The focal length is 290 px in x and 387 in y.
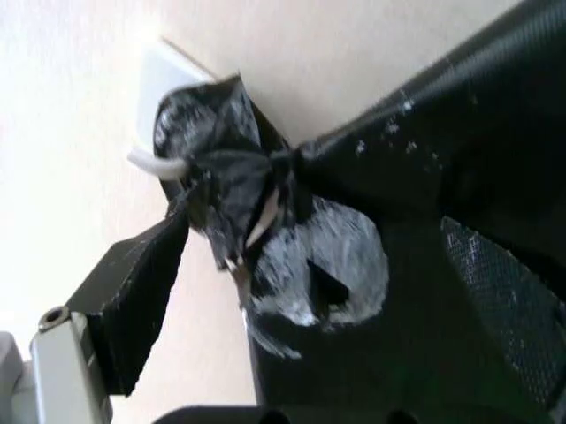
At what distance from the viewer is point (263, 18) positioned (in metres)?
0.166

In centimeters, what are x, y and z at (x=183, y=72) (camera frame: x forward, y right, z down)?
(18.2, -6.1, -6.8)

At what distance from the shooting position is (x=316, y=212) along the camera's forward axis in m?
0.122

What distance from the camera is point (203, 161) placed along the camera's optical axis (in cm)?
13.1

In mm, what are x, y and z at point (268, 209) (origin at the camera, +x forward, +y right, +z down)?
(130, -5, -2)

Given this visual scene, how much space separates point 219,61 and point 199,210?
0.087 metres

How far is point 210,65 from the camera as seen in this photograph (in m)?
0.184

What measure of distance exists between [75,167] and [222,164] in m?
0.166

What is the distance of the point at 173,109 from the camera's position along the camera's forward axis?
0.448 ft

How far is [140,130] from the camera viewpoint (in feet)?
0.668

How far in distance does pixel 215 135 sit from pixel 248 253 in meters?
0.044

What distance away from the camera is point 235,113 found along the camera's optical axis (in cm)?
13.2

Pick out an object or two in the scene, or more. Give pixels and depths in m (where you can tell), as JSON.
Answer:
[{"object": "knot", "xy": [225, 177], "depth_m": 0.129}, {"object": "small white wall hook", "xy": [169, 84]}]

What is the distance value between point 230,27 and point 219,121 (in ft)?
0.217

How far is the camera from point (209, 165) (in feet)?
0.428
